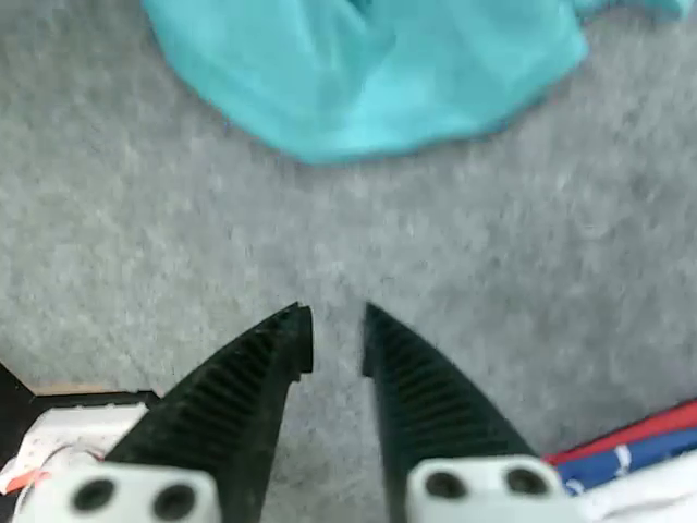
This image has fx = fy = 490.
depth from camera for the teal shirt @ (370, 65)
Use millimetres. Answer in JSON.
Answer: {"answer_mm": 194}
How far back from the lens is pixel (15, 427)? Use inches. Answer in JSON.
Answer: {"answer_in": 9.6}
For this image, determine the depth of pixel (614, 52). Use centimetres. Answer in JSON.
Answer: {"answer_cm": 19.5}
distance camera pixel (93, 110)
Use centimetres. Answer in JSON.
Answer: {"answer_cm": 19.8}
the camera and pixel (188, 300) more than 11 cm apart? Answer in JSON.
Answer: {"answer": true}
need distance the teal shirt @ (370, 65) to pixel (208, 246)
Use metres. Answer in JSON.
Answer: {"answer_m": 0.103}
